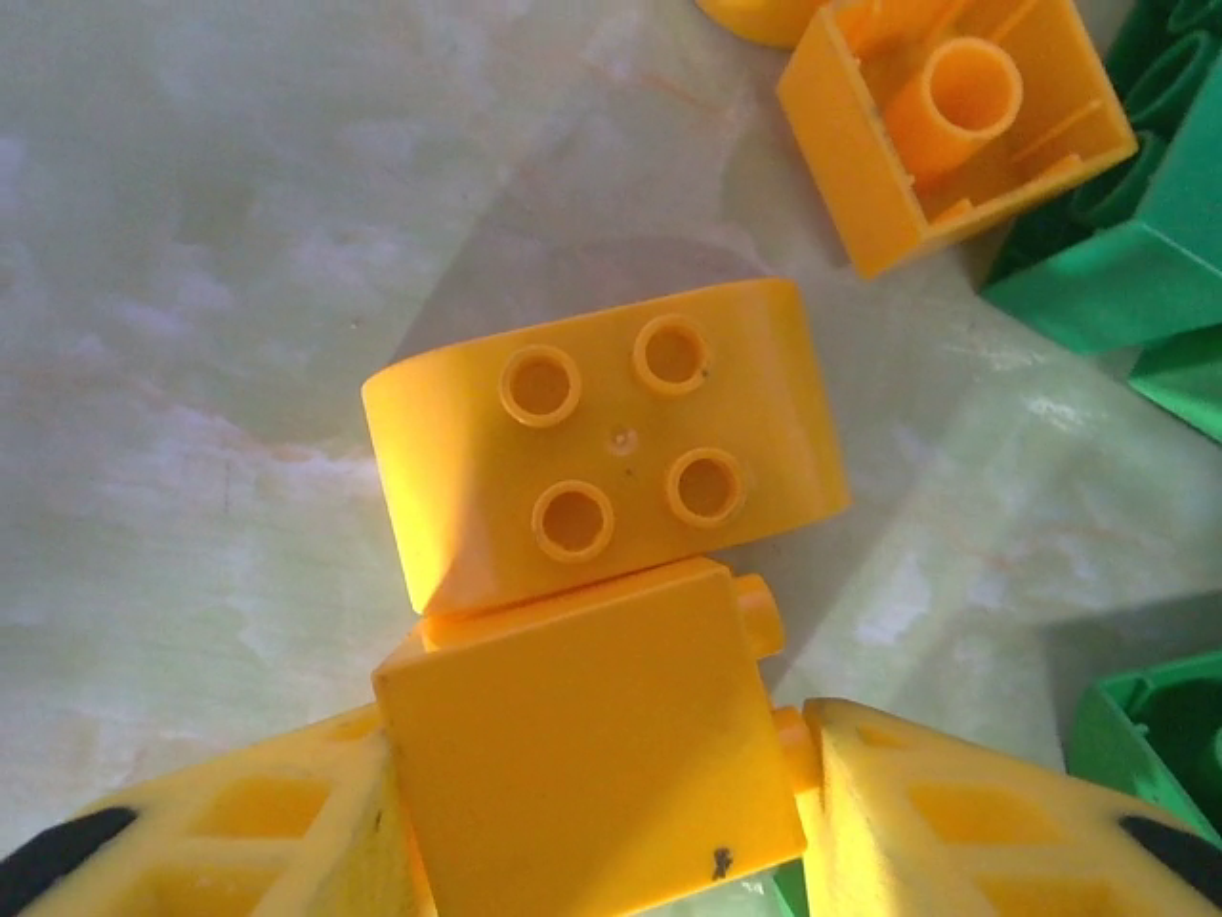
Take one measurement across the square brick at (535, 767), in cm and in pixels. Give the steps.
Real span: about 3.8 cm
Endpoints: (402, 799), (770, 712)
Apparent span = sqrt((770 - 402)^2 + (799 - 712)^2) = 378 px
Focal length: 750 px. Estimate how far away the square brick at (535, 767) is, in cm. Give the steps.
Depth = focal length * real span / apparent span = 750 * 3.8 / 378 = 7.5 cm
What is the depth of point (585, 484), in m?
0.087
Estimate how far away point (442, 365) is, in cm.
8.9
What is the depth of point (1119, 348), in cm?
11.7
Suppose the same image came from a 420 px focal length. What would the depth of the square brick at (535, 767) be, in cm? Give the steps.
Depth = focal length * real span / apparent span = 420 * 3.8 / 378 = 4.2 cm
